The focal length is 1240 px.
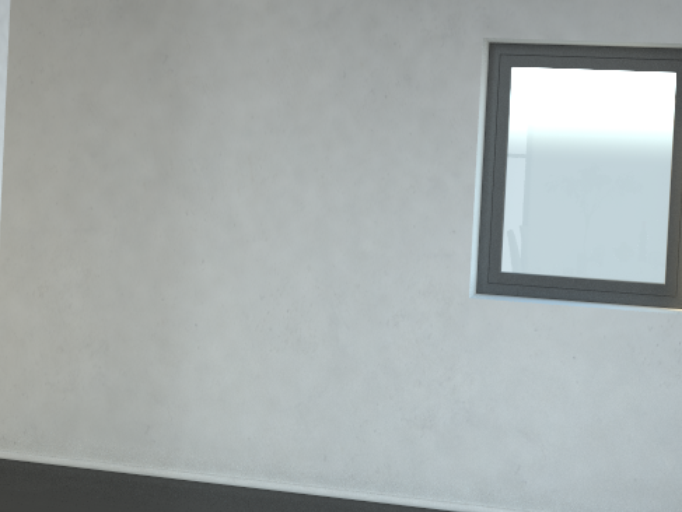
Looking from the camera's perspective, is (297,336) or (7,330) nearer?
(297,336)

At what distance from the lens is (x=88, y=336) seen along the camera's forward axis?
5711 mm

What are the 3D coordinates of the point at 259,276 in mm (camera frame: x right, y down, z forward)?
(-356, 87, 5484)

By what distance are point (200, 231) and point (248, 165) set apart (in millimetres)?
368

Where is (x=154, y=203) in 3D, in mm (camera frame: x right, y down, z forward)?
(-834, -238, 5585)

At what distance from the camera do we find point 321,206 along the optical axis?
539 cm

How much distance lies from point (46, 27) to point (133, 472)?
2056 millimetres

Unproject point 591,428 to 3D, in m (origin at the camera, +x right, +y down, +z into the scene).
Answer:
(1.04, 0.71, 5.17)

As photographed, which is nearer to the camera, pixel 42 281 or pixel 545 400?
pixel 545 400

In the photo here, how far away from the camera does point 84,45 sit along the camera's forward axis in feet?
18.4

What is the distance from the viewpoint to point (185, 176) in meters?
5.54

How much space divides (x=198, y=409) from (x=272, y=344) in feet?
1.50

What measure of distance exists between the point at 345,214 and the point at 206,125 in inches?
29.4

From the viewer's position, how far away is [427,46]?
5.23 metres

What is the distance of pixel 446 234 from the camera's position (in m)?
5.26

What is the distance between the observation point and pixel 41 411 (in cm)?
579

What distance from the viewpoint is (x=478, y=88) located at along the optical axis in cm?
519

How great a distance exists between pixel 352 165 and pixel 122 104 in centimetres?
110

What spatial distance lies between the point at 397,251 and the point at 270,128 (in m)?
0.78

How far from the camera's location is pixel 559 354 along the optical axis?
5178mm
